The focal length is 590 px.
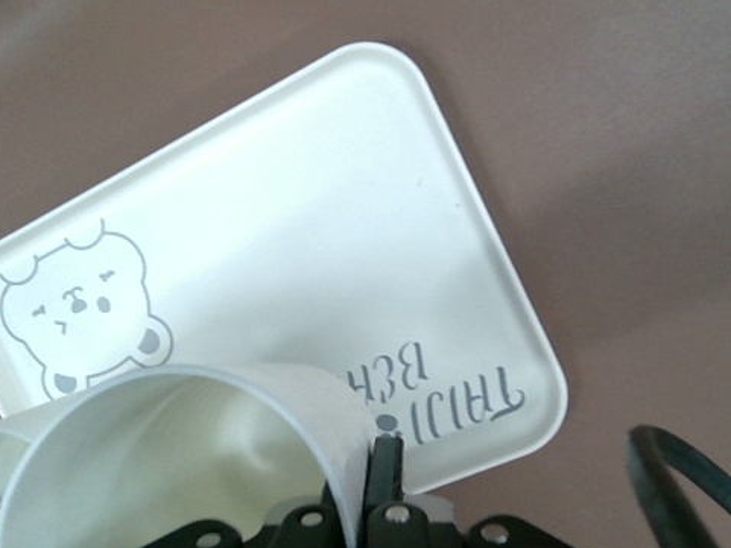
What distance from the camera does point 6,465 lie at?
0.305 meters

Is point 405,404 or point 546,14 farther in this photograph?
point 405,404

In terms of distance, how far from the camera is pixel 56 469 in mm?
141

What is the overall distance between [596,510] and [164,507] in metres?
0.224

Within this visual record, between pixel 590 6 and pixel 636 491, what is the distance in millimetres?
232

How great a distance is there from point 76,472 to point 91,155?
0.782ft

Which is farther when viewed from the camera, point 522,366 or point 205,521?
point 522,366

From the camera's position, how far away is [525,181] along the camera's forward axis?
28.6cm

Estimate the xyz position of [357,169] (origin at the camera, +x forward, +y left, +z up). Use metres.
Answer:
(0.301, 0.003, 0.054)

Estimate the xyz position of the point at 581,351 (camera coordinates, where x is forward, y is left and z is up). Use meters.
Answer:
(0.291, -0.109, -0.039)

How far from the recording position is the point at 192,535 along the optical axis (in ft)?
0.372

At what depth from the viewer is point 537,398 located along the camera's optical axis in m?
0.296

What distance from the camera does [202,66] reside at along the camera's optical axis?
12.42 inches

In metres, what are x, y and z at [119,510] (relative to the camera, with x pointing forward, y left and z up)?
(0.163, 0.065, -0.063)

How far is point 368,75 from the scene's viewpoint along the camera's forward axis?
29.2 cm

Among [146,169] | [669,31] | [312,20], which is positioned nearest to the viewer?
[669,31]

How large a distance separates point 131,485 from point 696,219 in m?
0.259

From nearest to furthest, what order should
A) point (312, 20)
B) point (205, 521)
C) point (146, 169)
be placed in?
point (205, 521), point (312, 20), point (146, 169)

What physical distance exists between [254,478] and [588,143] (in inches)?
8.26

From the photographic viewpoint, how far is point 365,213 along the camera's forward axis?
30.4cm

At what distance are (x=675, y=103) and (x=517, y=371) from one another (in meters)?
0.151

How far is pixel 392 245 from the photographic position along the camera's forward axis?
30.4 cm

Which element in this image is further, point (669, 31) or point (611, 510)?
point (611, 510)
